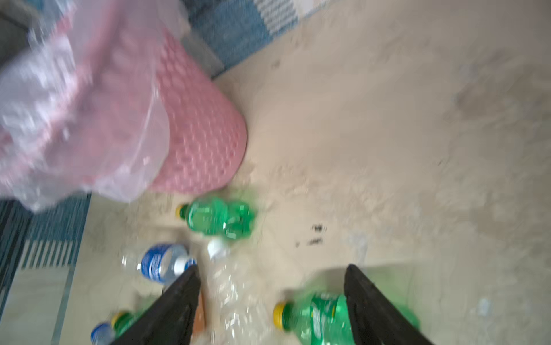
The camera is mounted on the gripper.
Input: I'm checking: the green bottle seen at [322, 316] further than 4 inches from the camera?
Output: yes
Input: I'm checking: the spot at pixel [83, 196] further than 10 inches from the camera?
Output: yes
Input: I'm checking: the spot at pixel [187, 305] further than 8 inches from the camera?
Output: no
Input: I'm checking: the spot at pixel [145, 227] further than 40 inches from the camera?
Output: no
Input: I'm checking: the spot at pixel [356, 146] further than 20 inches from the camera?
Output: no
